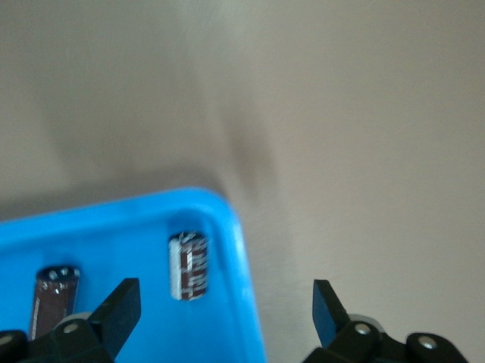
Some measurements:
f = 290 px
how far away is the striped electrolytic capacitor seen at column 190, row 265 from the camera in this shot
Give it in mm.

I'd say 208 mm.

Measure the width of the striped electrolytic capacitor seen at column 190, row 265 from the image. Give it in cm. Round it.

Maybe 3 cm.

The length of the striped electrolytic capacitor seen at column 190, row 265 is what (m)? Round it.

It comes to about 0.05 m.

